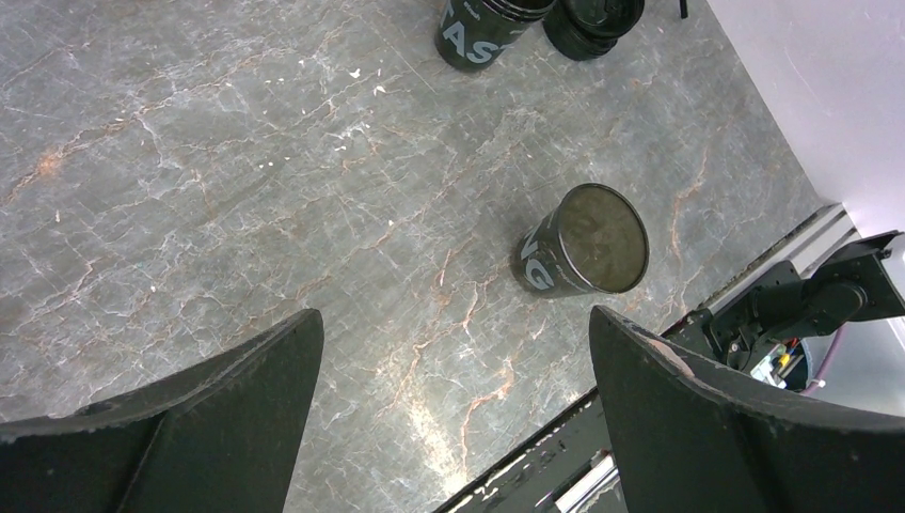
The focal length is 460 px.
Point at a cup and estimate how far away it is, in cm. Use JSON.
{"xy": [583, 253], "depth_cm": 33.9}
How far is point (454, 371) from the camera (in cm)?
37.4
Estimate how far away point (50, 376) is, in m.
0.27
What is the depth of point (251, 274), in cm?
33.1
